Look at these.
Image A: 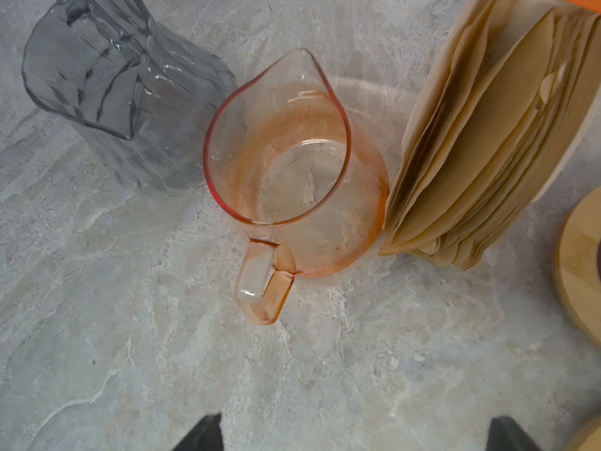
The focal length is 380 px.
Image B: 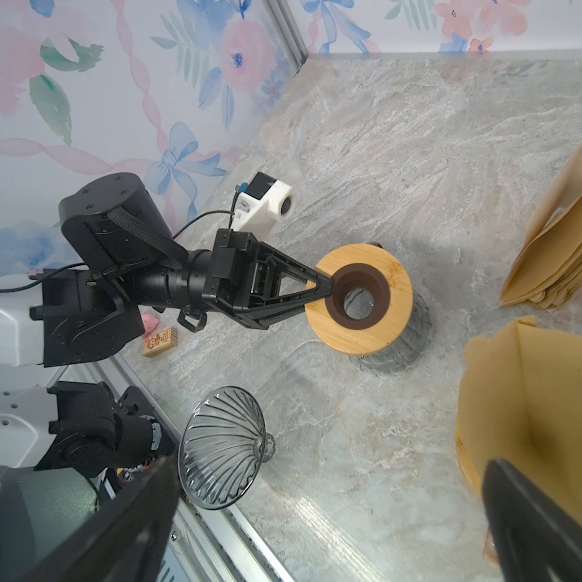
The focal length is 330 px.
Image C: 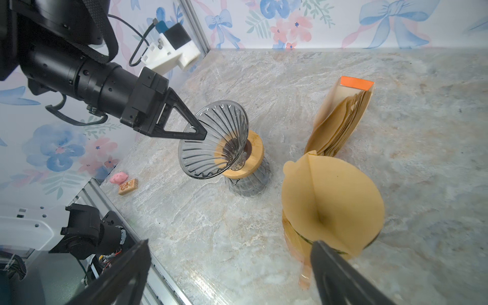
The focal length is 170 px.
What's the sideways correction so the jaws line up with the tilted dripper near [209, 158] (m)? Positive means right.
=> -0.033
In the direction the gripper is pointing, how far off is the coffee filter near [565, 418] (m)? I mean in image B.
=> 0.082
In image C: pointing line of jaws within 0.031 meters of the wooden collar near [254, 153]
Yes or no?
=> No
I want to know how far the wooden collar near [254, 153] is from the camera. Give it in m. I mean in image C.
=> 0.316
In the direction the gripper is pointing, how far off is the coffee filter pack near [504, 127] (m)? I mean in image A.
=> 0.109
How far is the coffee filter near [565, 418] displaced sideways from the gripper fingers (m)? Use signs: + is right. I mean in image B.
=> 0.145
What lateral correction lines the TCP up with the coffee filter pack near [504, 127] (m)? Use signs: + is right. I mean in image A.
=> 0.069
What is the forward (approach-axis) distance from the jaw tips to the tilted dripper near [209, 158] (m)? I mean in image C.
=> 0.178
